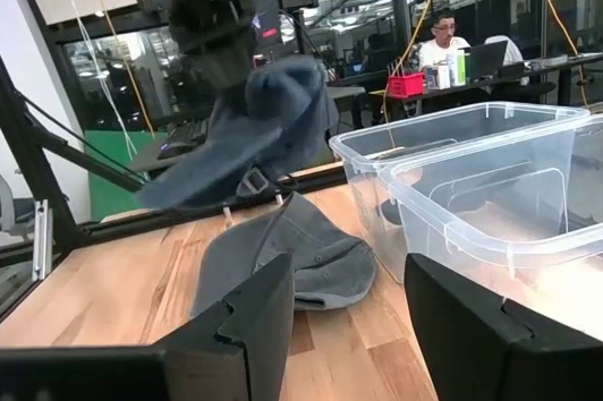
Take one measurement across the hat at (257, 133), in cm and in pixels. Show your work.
Actual size: about 15.8 cm
Edge pixels: (167, 208), (323, 81)
Apparent size = sqrt((323 - 167)^2 + (208 - 81)^2) = 201 px
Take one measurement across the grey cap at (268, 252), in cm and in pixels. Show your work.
Actual size: about 21.9 cm
Edge pixels: (203, 256), (370, 248)
Apparent size = sqrt((370 - 203)^2 + (256 - 248)^2) = 167 px
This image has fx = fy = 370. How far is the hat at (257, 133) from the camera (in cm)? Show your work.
Distance from the camera = focal length * actual size / apparent size = 370 * 15.8 / 201 = 29.1 cm
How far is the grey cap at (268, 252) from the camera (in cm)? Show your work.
Distance from the camera = focal length * actual size / apparent size = 370 * 21.9 / 167 = 48.5 cm
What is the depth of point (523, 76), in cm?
256.6
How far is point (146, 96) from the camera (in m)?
3.512
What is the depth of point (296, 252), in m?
0.481
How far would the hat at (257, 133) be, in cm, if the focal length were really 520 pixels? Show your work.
Distance from the camera = focal length * actual size / apparent size = 520 * 15.8 / 201 = 40.9 cm
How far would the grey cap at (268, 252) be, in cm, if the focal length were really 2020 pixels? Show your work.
Distance from the camera = focal length * actual size / apparent size = 2020 * 21.9 / 167 = 264.9 cm
